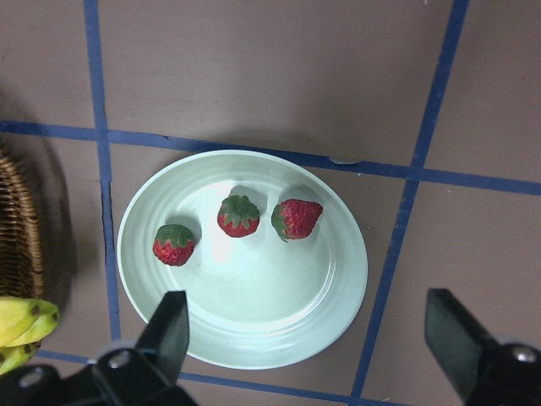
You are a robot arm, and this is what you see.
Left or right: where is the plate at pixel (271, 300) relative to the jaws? I'm going with left.
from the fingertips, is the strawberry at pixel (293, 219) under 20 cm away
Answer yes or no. Yes.
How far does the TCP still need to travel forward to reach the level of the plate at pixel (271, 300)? 16.8 cm along the approach axis.
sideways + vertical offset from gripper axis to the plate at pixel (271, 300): Move 2.0 cm to the left and 8.3 cm down.
